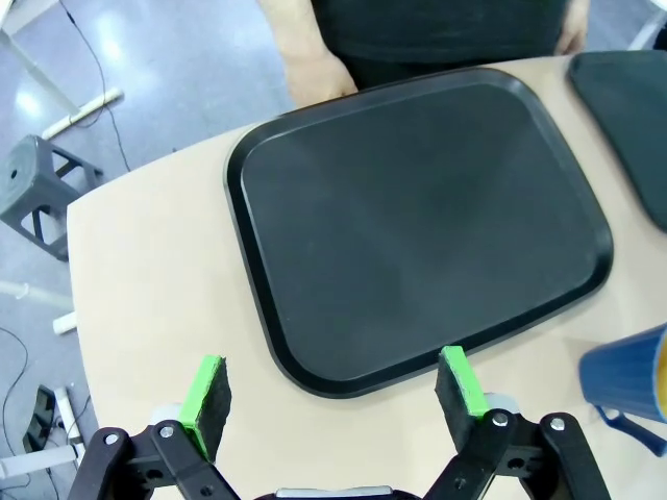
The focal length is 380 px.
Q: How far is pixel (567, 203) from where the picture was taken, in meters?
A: 0.327 m.
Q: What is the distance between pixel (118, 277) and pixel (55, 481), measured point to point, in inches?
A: 57.6 in.
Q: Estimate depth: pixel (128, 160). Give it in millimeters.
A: 1371 mm.
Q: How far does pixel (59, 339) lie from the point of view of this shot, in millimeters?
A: 1175 mm.
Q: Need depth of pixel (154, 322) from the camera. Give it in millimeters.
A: 316 mm.
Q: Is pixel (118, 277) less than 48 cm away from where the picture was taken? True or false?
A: True.
